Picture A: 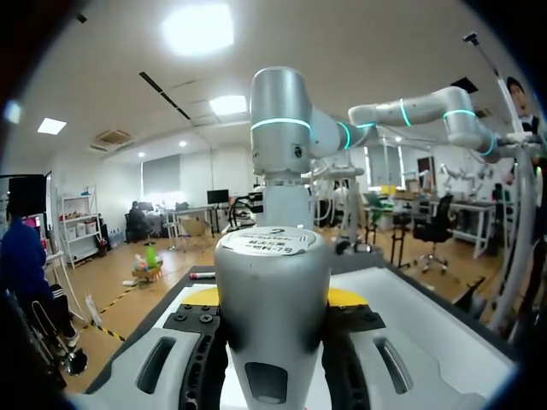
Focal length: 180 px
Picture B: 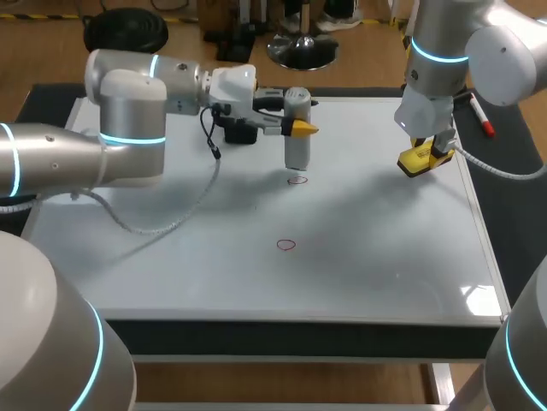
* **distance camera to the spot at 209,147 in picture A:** 4.66 metres
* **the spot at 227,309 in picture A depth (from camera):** 0.07 metres
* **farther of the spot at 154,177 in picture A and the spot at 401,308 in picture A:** the spot at 154,177 in picture A
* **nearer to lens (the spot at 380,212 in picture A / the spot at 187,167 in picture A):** the spot at 380,212 in picture A
